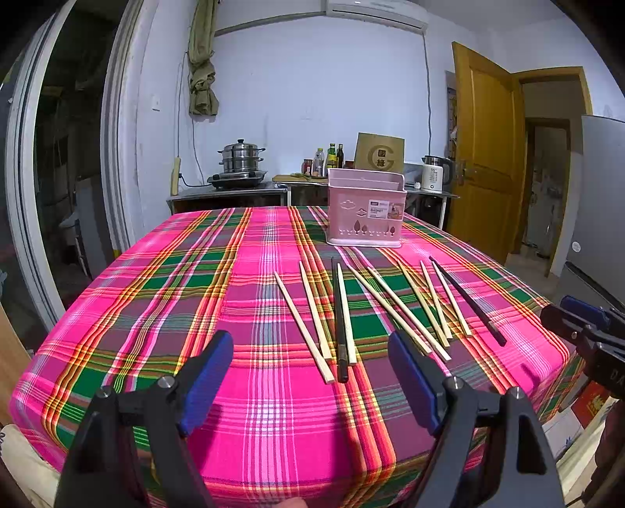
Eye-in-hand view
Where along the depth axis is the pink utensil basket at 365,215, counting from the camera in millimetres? 420 mm
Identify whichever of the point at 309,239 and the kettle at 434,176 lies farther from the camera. the kettle at 434,176
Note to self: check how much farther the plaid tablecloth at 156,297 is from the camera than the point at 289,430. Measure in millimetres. 132 mm
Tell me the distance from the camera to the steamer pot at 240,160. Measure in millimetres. 1330 mm
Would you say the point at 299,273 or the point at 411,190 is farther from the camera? the point at 411,190
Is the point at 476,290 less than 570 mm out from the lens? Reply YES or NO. YES
